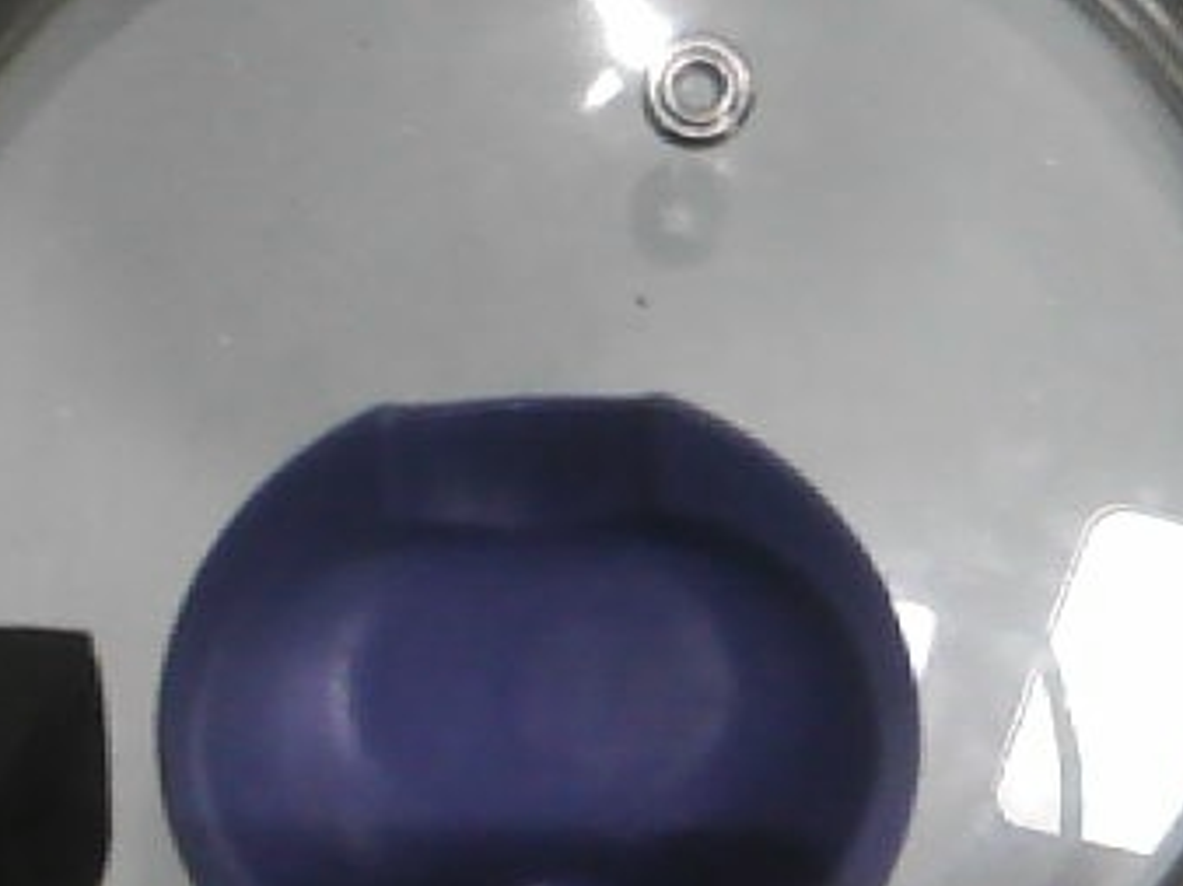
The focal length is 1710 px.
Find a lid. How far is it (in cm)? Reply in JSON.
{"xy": [568, 499], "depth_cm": 14.0}
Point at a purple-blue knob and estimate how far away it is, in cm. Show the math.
Location: (533, 726)
Edge pixels: (158, 748), (917, 718)
Apparent span = sqrt((917 - 158)**2 + (748 - 718)**2) = 760 px
True span ~ 6.1 cm
Depth = focal length * true span / apparent span = 1710 * 6.1 / 760 = 13.7 cm
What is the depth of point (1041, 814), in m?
0.199
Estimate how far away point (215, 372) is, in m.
0.189
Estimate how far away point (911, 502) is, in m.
0.191
